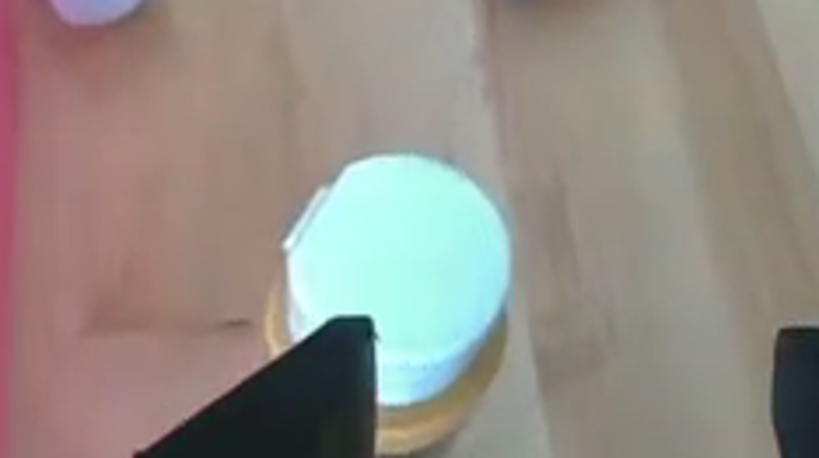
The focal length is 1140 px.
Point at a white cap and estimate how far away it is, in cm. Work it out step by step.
Pixel: (400, 242)
Edge pixels: (310, 207), (488, 336)
Apparent size = √((488 − 310)² + (336 − 207)²) = 220 px
Physical size ≈ 2.6 cm
Distance from the camera = focal length × physical size / apparent size = 1140 × 2.6 / 220 = 13.5 cm
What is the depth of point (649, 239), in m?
0.249
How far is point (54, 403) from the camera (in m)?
0.216
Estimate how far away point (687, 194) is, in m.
0.255
